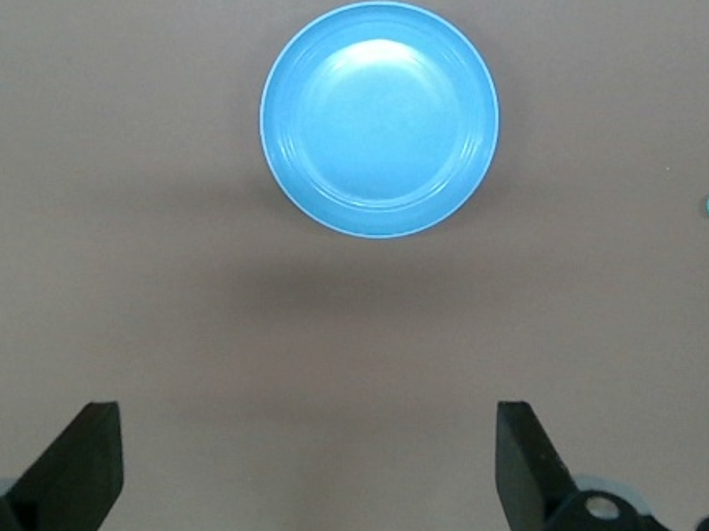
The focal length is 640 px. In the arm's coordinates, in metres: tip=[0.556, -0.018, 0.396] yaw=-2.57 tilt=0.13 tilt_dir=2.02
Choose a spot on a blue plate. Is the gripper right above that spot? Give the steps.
Blue plate: at (380, 109)
Where the gripper would land: (345, 149)
Error right in the picture ≈ 0.031 m
Error up in the picture ≈ 0.034 m
Picture right, in the arm's axes = (cos(yaw), sin(yaw)) = (cos(-2.57), sin(-2.57)) = (-0.841, -0.541)
Picture up, in the arm's axes = (-sin(yaw), cos(yaw)) = (0.541, -0.841)
Move = error right * picture right + error up * picture up = 0.031 * (-0.841, -0.541) + 0.034 * (0.541, -0.841) = (-0.008, -0.045) m
Target = tip + move = (0.556, -0.018) + (-0.008, -0.045) = (0.548, -0.063) m
Length of the move = sqrt((-0.008)^2 + (-0.045)^2) = 0.046 m
Lined up (within 0.02 m)? 0.046 >= 0.02, so no
